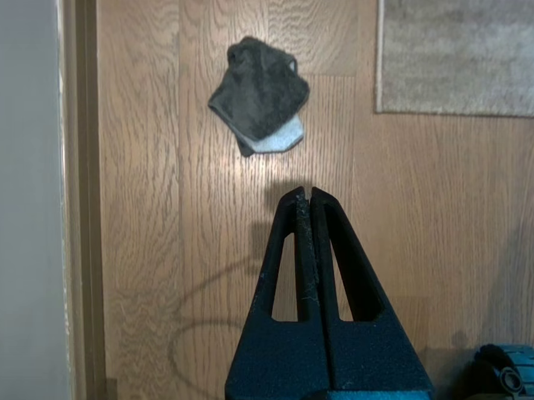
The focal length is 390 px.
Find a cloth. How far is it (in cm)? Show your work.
Pixel: (260, 92)
Endpoints: (242, 155), (281, 50)
Apparent size = √((281 − 242)² + (155 − 50)²) = 112 px
Physical size ≈ 15.3 cm
Distance from the camera = focal length × physical size / apparent size = 390 × 15.3 / 112 = 53.3 cm
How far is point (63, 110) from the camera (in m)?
0.491
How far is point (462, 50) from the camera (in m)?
0.552
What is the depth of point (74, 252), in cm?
52.4
